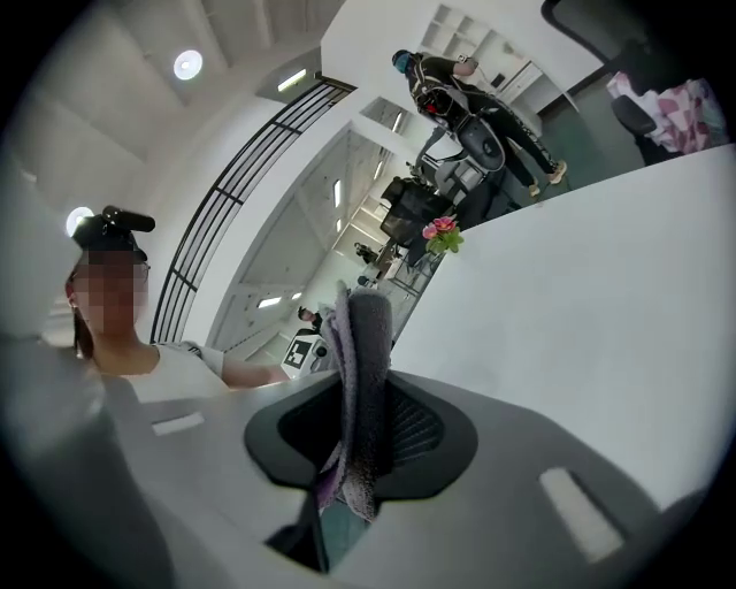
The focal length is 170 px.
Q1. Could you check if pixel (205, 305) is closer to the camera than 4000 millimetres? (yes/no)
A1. yes

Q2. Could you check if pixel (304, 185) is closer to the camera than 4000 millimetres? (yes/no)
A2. yes

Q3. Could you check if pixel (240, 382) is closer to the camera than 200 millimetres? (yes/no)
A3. no

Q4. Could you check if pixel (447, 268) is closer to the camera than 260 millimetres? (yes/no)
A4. no

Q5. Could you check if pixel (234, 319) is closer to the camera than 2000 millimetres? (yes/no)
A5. no

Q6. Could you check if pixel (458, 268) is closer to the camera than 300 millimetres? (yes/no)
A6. no

